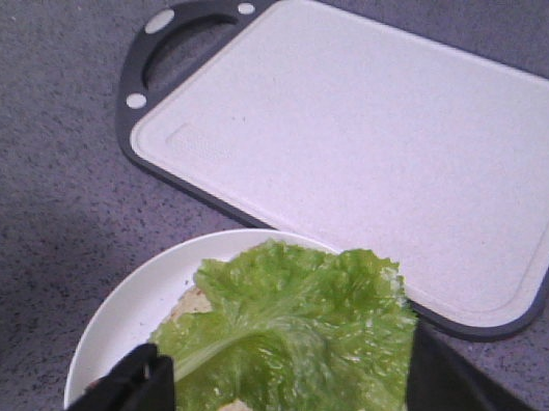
the lettuce lateral offset from the fingertips:
Right by 10 mm
the lettuce forward separation from the jaw tips along the gripper's pointing direction:
120 mm
